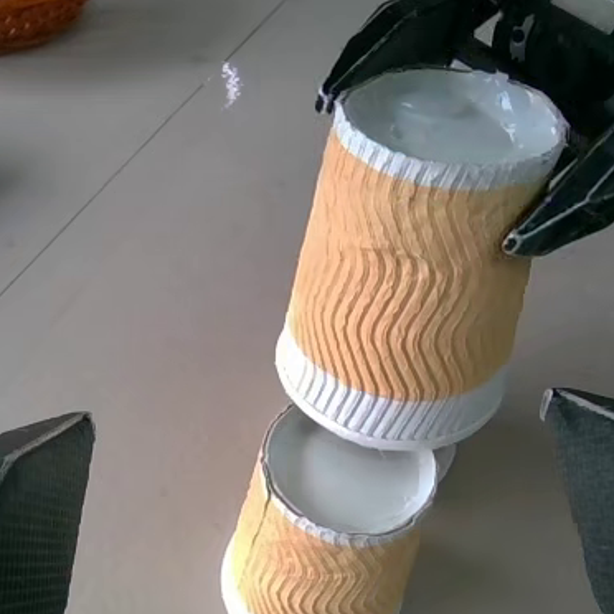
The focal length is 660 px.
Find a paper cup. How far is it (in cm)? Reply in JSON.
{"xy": [405, 301], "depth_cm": 16.4}
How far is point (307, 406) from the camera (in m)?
0.194
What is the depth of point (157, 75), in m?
0.504
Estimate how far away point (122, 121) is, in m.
0.459
